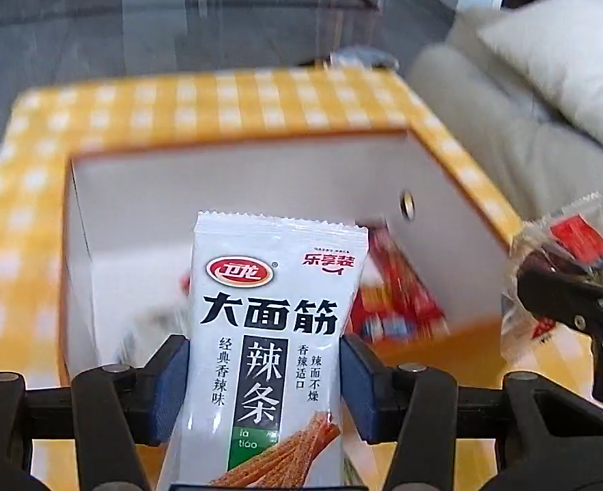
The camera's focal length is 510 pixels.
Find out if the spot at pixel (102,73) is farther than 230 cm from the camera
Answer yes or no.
No.
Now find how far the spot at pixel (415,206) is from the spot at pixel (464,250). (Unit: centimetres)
7.6 cm.
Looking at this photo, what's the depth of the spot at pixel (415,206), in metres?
0.450 m.
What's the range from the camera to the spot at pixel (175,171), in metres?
0.390 m.
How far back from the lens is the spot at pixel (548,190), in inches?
26.9 in.
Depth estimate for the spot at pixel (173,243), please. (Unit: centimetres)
44.1 cm.
